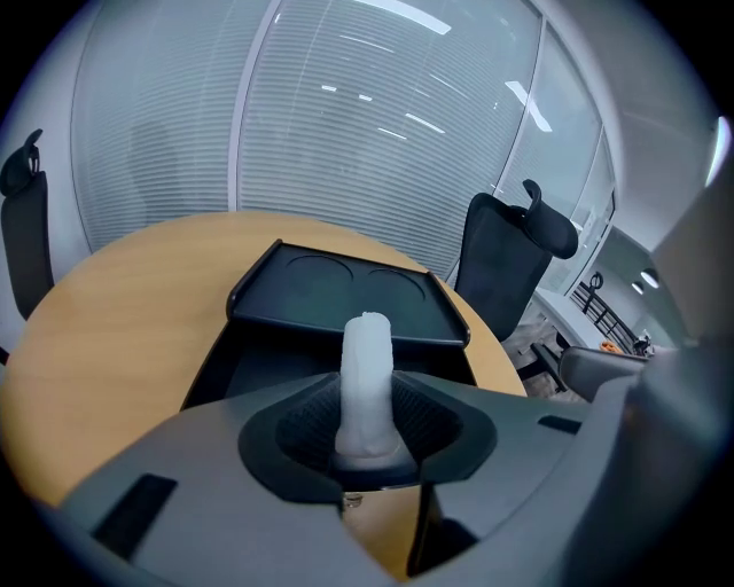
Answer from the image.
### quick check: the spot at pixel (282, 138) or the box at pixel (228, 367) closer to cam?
The box at pixel (228, 367) is the nearer one.

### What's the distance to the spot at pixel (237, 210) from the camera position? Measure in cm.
The spot at pixel (237, 210) sits about 50.5 centimetres away.

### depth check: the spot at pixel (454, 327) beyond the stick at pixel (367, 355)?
Yes.

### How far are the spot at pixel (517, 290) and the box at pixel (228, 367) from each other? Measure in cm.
Close to 85.1 centimetres.

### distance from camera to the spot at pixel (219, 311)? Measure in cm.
18.8 centimetres, roughly.

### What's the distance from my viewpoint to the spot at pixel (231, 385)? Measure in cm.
12.2 centimetres or so.

